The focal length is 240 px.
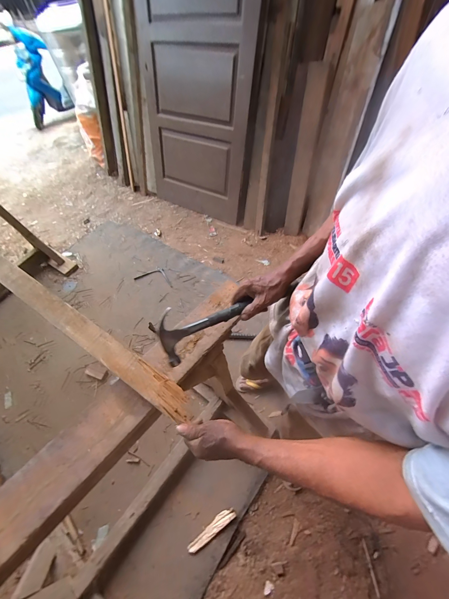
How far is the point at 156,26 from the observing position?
1.123m

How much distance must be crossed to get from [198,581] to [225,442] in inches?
34.26

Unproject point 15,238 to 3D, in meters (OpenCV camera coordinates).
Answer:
(-1.667, -0.484, 1.894)

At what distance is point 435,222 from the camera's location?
0.502 feet

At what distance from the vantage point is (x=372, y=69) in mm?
1053

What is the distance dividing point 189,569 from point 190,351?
0.906m

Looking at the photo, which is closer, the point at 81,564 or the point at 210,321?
the point at 210,321

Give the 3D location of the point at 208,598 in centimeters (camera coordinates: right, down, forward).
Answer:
(-5.5, 104.0, 82.7)

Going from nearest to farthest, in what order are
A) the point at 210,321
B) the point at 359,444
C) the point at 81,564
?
1. the point at 359,444
2. the point at 210,321
3. the point at 81,564

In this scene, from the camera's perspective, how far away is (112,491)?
3.246 feet

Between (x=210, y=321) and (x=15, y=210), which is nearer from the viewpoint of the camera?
(x=210, y=321)

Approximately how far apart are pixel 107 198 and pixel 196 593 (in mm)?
2638

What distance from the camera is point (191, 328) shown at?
478mm

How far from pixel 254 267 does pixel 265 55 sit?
109.1cm

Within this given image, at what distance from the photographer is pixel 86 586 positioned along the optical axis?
0.797 metres

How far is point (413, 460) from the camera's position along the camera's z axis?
25.4cm

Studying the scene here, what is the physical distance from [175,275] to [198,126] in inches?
42.82

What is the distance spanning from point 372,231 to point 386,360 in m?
0.116

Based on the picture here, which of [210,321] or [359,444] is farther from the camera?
[210,321]

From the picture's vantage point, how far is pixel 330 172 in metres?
1.409

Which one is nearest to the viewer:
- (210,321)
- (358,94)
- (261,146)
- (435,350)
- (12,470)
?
(435,350)

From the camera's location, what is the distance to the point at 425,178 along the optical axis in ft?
0.539

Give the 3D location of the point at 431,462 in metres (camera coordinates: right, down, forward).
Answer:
(0.203, 0.160, 0.234)
